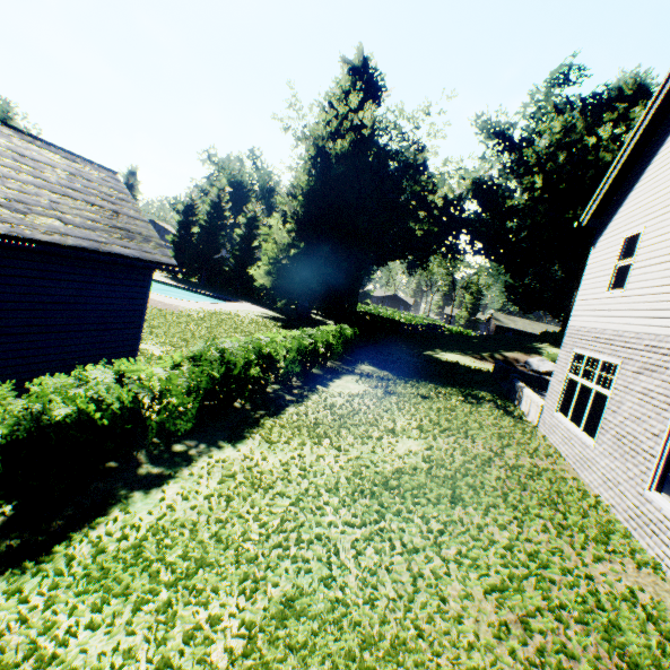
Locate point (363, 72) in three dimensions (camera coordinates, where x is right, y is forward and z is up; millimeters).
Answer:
(2559, 32041, 23776)

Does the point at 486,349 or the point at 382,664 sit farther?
the point at 486,349

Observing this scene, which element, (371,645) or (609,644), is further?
(609,644)

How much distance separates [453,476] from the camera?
7.26 m

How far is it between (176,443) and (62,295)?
4.15 meters

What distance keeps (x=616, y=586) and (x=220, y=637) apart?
497 centimetres

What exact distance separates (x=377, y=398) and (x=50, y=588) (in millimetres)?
10000

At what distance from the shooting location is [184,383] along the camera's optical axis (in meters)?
7.27

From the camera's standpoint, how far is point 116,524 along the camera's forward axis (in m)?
4.83

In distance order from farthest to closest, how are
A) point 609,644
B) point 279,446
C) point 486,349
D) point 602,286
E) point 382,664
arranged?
point 486,349
point 602,286
point 279,446
point 609,644
point 382,664

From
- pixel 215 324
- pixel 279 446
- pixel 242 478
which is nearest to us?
pixel 242 478

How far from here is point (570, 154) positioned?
37.5m

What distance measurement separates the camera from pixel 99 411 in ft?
18.6

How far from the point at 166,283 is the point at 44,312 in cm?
3577

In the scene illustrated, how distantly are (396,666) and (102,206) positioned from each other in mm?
10898

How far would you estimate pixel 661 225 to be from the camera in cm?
787

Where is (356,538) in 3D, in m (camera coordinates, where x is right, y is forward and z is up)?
(0.29, 5.04, -2.78)

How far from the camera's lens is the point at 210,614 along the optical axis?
372cm

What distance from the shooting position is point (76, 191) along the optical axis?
874 cm

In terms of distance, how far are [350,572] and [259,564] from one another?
1111 mm

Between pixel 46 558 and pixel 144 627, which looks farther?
pixel 46 558

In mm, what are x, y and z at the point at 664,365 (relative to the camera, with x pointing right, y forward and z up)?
(5977, 6599, -543)

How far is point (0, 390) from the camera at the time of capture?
16.0 feet
